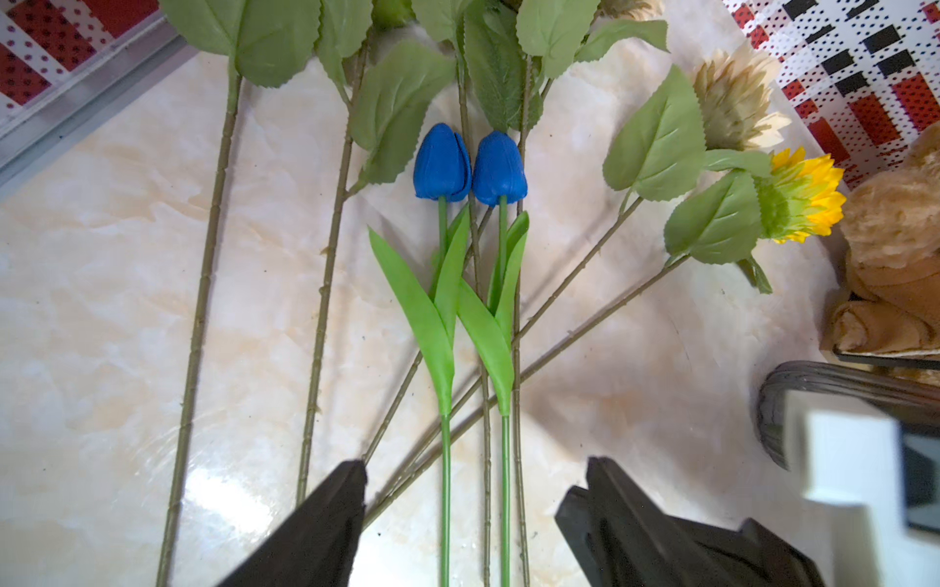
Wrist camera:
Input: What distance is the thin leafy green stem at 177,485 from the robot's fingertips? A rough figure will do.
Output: The gap is 17 cm.
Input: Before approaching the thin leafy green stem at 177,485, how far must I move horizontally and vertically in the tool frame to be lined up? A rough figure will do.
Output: It's 15 cm left and 7 cm down in the gripper's frame.
